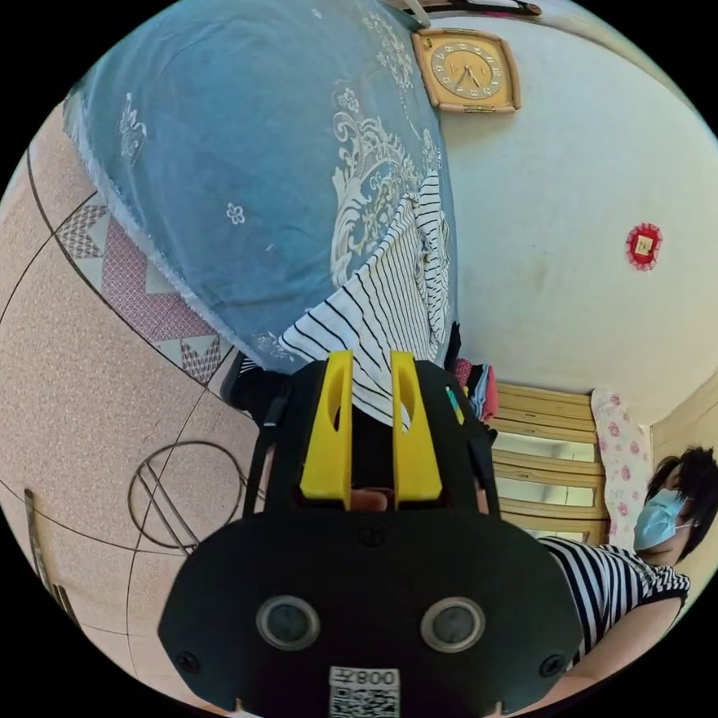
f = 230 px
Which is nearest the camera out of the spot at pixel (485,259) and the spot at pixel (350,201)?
spot at pixel (350,201)
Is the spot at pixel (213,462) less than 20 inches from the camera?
no
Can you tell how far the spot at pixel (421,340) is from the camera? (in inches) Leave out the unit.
25
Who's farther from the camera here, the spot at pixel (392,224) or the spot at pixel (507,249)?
spot at pixel (507,249)
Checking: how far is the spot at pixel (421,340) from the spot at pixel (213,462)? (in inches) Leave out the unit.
32
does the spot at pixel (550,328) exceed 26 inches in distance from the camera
yes
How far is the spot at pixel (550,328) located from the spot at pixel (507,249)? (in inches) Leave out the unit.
28
